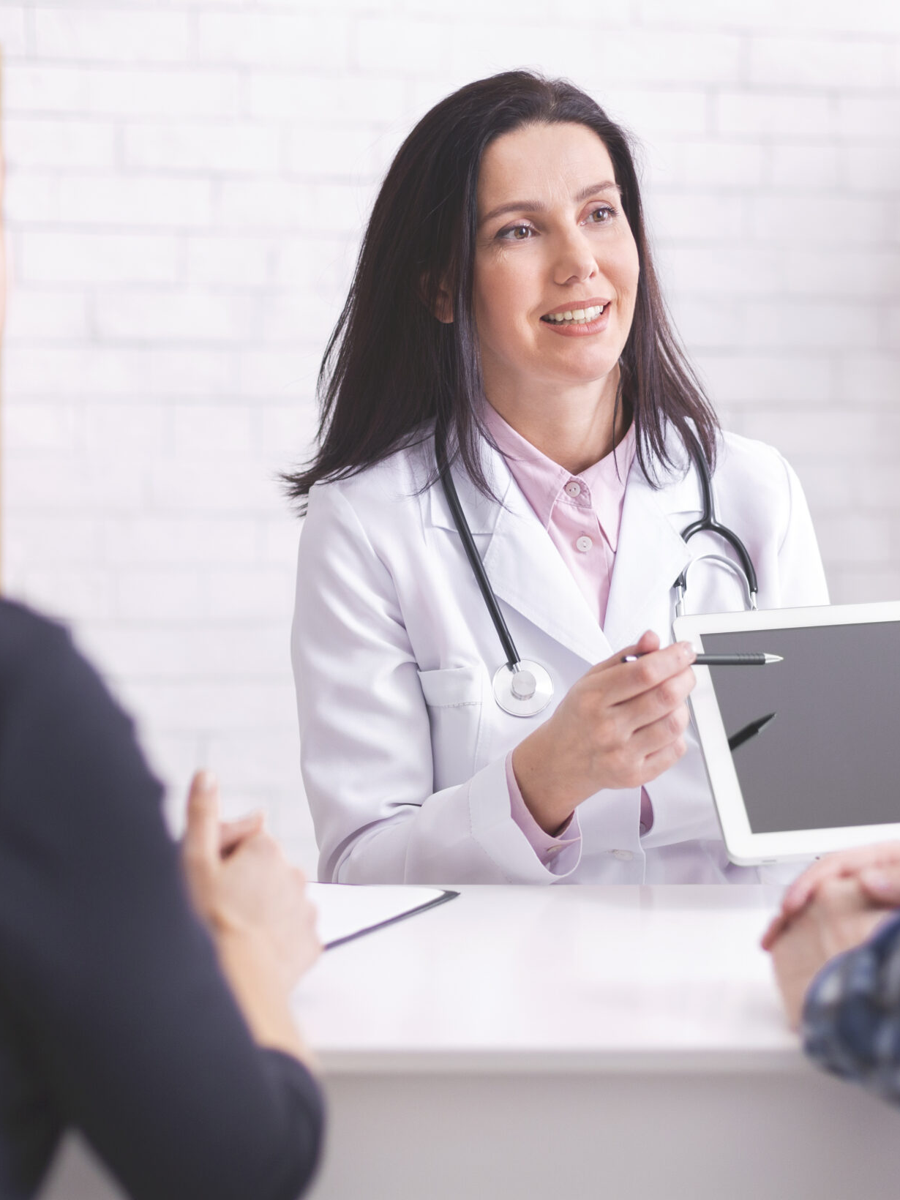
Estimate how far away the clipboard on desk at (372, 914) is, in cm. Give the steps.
Edge pixels: (308, 891), (458, 894)
Real size ≈ 12.0 cm
Apparent size = √((458 - 308)² + (894 - 891)²) = 150 px
Focal length ≈ 1610 px
Distance from the camera = focal length · real size / apparent size = 1610 · 12.0 / 150 = 128.8 cm
